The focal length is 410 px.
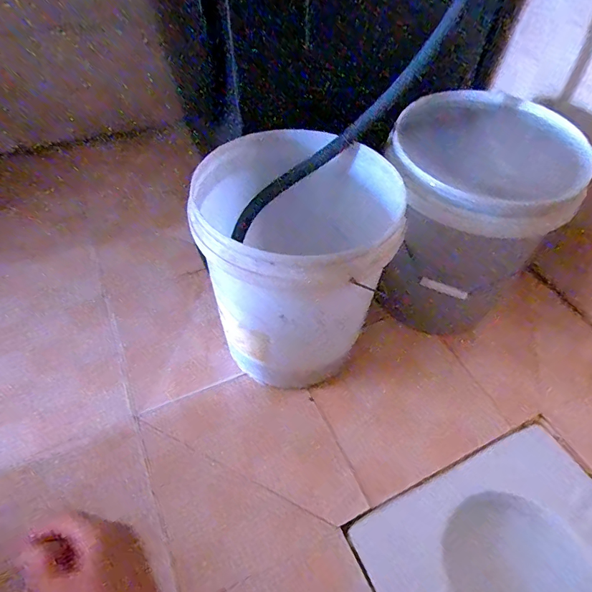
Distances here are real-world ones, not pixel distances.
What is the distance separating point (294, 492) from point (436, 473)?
9.44 inches

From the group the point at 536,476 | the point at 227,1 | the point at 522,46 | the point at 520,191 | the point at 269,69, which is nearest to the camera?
the point at 227,1

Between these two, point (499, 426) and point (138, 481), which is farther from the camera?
point (499, 426)

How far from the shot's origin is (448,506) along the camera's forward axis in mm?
653

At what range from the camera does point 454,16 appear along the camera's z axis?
1.960 feet

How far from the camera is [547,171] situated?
0.609m

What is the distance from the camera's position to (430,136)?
641 millimetres

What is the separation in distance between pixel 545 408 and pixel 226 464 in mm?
613

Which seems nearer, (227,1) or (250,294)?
(227,1)

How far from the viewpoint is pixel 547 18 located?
75.0 centimetres

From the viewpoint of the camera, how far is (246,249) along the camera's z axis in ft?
1.692

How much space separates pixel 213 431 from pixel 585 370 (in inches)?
29.58

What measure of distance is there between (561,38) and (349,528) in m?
0.924

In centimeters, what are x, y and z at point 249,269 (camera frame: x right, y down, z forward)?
(-6.1, -3.4, 53.2)

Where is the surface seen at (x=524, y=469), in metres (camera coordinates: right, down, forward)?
(0.389, 0.294, 0.694)

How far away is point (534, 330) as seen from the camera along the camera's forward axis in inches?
34.41

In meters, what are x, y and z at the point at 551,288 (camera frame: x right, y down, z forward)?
(0.541, -0.016, 0.865)

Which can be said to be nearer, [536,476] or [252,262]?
[252,262]

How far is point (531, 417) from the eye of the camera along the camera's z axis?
2.492ft

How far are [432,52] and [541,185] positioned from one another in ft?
0.850

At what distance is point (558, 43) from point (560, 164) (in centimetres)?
31.6

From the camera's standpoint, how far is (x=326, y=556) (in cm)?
60.9

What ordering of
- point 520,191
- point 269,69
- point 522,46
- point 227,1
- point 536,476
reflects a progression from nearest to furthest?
point 227,1
point 269,69
point 520,191
point 536,476
point 522,46
